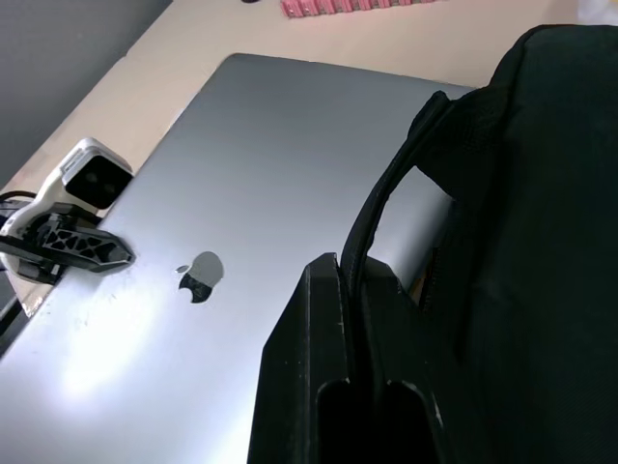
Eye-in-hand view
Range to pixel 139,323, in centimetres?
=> Estimated at 22.2 centimetres.
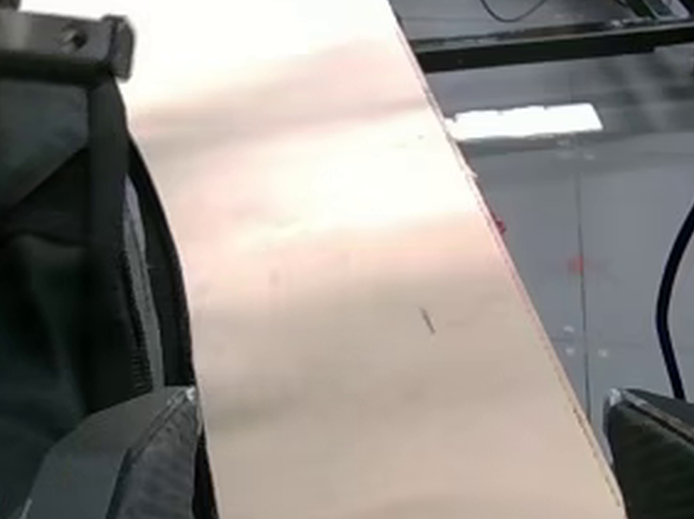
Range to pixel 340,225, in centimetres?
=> Estimated at 31.4 centimetres.
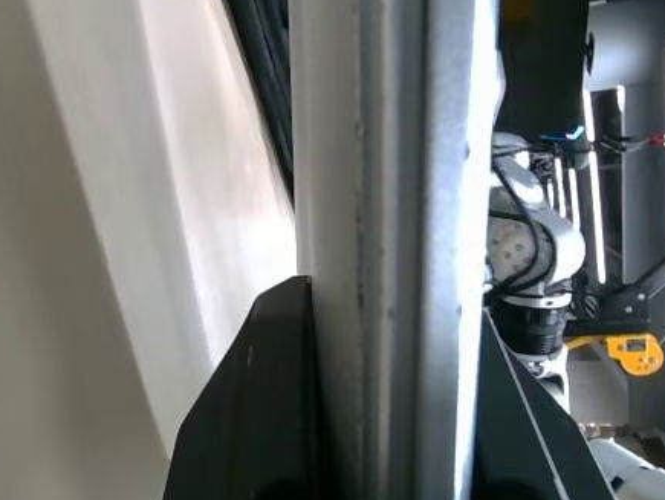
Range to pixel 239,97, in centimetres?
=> Estimated at 36.5 centimetres.
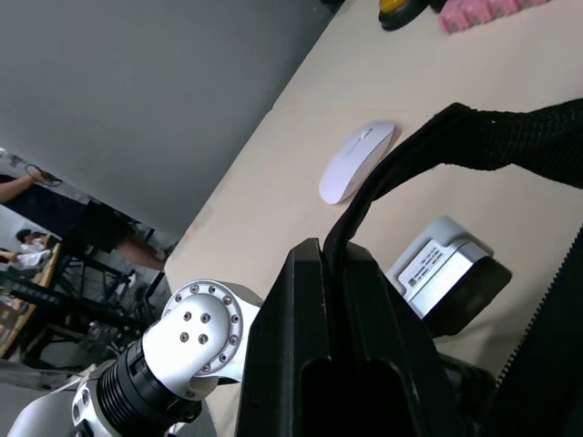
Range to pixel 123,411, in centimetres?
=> Estimated at 21.2 centimetres.
